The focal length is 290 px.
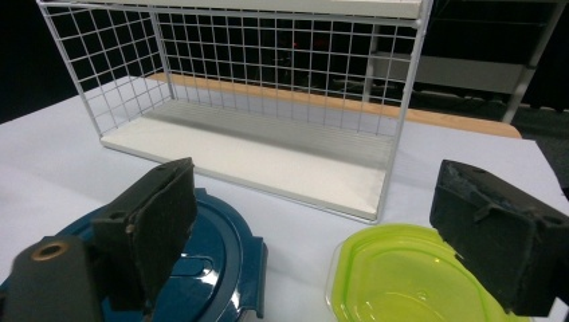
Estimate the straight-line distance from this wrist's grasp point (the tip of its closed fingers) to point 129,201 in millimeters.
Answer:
63

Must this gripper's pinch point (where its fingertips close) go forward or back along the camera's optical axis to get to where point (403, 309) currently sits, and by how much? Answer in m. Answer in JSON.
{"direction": "forward", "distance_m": 0.053}

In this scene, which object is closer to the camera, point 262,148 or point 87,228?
point 87,228

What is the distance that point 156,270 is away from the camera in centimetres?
7.0

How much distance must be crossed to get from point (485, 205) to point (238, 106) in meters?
0.478

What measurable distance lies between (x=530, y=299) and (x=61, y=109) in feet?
2.227

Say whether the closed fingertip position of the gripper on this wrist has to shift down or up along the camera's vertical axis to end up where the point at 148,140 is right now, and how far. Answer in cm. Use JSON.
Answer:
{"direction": "up", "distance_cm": 3.6}

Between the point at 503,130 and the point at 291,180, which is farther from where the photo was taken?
the point at 503,130

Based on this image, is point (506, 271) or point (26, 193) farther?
point (26, 193)

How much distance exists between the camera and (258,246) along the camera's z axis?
19.3cm

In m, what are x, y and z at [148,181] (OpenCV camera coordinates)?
(-0.036, 0.006, 0.078)

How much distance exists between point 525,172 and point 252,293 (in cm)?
37.5

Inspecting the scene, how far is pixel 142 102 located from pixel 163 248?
0.556m

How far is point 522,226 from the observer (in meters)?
0.062

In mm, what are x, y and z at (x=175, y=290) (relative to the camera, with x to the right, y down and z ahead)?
(-62, 74, 165)

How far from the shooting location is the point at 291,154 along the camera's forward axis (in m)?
0.374

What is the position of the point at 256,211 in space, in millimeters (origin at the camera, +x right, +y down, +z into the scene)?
(-29, 54, 313)

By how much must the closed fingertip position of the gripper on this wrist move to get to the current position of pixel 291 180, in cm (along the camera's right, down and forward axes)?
(0.0, 1.6, 22.0)

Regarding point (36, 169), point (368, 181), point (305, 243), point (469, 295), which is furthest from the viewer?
point (36, 169)

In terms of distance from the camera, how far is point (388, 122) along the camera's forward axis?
46.7 cm

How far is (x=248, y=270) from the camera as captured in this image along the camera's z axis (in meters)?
0.177

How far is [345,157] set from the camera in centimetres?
36.5

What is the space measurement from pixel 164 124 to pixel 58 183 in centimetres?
15.6

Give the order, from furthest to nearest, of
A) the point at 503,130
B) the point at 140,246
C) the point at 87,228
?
the point at 503,130 → the point at 87,228 → the point at 140,246

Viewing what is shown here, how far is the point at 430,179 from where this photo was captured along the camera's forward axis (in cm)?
34.9

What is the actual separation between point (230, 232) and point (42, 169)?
33.6 cm

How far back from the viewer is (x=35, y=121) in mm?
498
